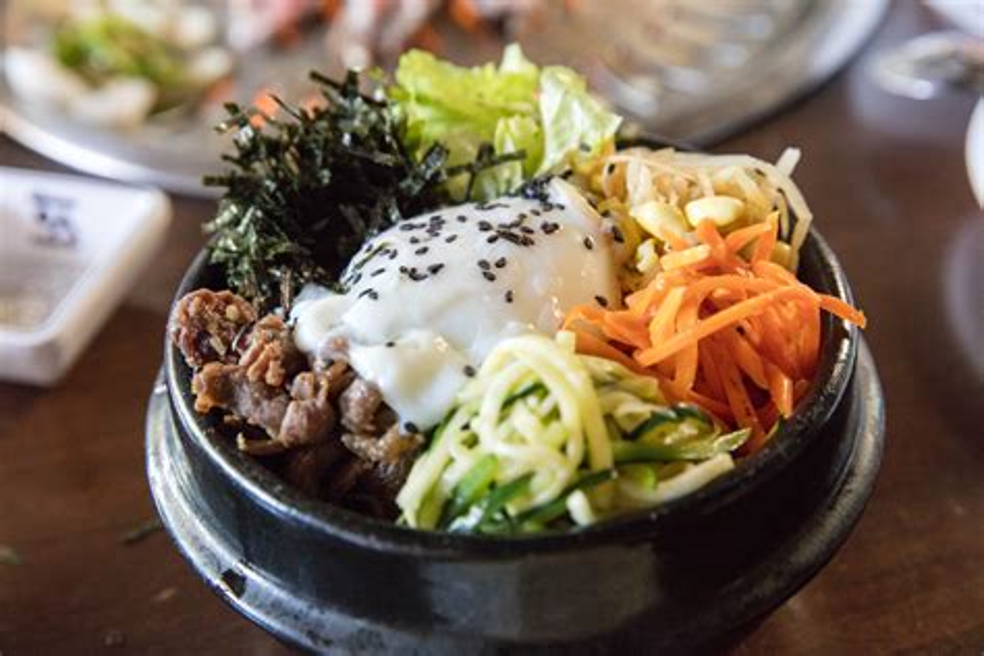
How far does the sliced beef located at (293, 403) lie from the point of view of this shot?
The distance between the camera and the sliced beef located at (293, 403) comes out to 42.2 cm.

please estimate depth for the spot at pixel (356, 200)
Seen from the camera, the spot at pixel (356, 200) lies at a depth of 50.6 cm.

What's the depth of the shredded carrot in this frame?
The distance between the lens and the shredded carrot is 42.6 cm.

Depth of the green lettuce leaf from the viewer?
The camera is separated from the green lettuce leaf by 52.4 cm.

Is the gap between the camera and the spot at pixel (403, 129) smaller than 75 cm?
Yes

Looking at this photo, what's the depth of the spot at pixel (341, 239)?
From the lens, the spot at pixel (341, 239) is about 49.9 cm away.

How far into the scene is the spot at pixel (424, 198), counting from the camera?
By my estimate, the spot at pixel (424, 198) is 50.3 cm from the camera.

